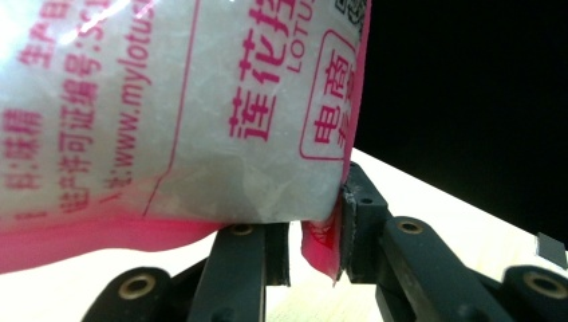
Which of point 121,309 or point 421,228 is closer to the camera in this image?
point 121,309

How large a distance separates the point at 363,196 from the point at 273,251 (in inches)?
1.14

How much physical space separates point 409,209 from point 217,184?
0.868 ft

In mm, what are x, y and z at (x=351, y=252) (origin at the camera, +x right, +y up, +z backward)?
(18, -25, -79)

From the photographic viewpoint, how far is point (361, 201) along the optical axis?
0.257ft

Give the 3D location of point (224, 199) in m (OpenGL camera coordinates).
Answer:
(-0.014, -0.009, -0.070)

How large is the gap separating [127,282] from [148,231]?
0.57 inches

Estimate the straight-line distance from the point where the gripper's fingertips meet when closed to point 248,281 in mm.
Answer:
62

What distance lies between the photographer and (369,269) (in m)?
0.081

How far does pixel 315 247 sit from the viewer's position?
0.091m

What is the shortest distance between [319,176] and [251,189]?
0.018 m

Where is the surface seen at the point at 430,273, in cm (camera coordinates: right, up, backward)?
(2.9, -2.2, -5.8)

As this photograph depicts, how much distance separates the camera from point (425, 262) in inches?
2.39

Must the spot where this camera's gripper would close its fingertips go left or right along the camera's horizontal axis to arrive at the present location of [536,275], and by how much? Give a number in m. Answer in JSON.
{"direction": "right", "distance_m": 0.042}

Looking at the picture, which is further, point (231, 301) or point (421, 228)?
point (421, 228)

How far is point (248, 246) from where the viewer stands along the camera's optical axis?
0.216ft

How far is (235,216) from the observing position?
7.3cm

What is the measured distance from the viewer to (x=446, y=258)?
62 millimetres

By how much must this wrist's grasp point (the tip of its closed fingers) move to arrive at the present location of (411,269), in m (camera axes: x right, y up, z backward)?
(0.017, -0.015, 0.054)

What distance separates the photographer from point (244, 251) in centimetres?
6.4

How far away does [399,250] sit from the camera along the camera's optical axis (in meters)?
0.065

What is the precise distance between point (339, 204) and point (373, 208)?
11mm
